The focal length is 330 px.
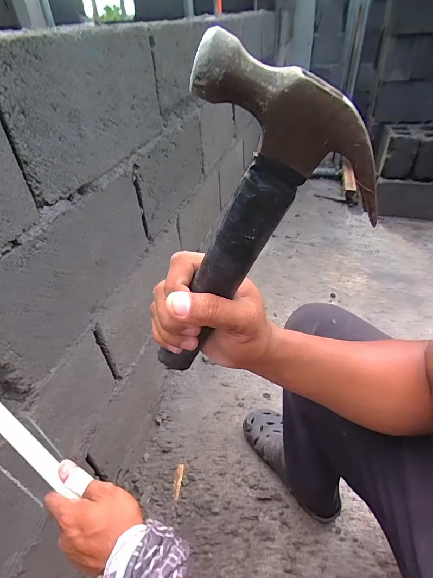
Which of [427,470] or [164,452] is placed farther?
[164,452]

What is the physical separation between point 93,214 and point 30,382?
0.893 ft

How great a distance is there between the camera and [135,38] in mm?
573

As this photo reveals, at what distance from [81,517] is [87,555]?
3.8 centimetres

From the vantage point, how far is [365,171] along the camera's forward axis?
0.177 metres

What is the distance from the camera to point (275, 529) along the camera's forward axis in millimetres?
724

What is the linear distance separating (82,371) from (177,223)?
478 millimetres

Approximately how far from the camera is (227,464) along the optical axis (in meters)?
0.833

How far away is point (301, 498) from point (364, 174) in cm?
74.9

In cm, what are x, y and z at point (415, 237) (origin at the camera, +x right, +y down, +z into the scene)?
(104.5, -26.9, 174.3)

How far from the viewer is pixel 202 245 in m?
1.142

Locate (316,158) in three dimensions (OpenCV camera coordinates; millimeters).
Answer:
(53, -69, 176)

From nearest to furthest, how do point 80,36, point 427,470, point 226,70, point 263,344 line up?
1. point 226,70
2. point 263,344
3. point 427,470
4. point 80,36

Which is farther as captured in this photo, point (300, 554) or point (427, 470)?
point (300, 554)

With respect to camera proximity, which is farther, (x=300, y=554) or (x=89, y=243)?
(x=300, y=554)

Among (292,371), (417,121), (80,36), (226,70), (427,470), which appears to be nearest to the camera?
(226,70)

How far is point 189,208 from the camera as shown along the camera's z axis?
0.980 m

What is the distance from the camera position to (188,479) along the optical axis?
803 mm

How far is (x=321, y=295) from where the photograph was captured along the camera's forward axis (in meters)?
1.350

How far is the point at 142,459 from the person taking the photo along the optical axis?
849 millimetres

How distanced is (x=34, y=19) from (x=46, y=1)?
0.527 feet

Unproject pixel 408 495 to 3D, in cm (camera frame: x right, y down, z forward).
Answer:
(23.0, 24.6, 39.7)

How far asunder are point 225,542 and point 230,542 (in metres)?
0.011
